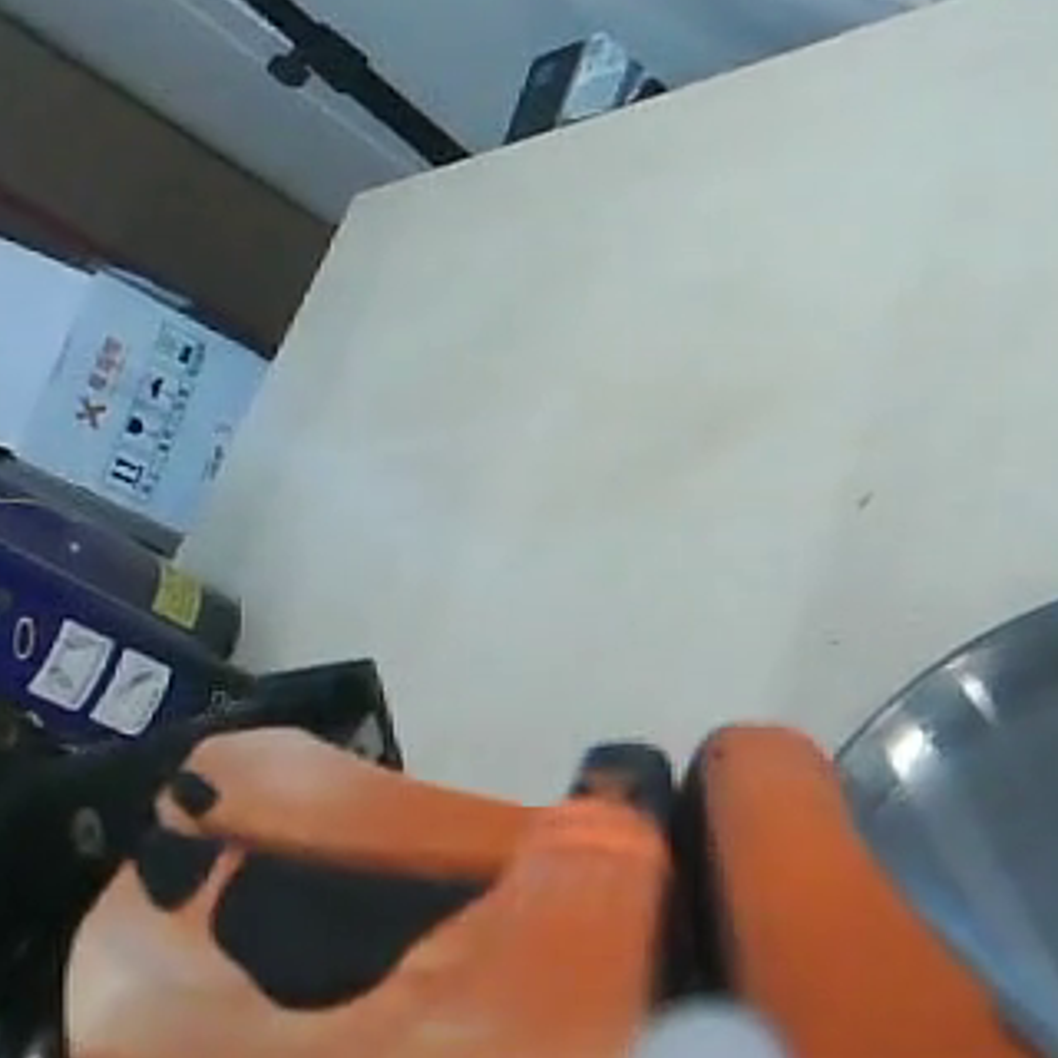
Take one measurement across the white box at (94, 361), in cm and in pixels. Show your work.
Physical size: about 20.3 cm
Edges: (46, 468), (131, 281)
Size in the image = sqrt((131 - 46)^2 + (468 - 281)^2) = 205 px
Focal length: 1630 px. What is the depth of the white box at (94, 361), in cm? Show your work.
Distance = focal length * physical size / size in the image = 1630 * 20.3 / 205 = 161.4 cm
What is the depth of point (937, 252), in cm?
59.5
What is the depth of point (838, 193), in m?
0.66
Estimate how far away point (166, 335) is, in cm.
165.0
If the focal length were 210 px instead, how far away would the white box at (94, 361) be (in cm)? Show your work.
Distance = focal length * physical size / size in the image = 210 * 20.3 / 205 = 20.8 cm
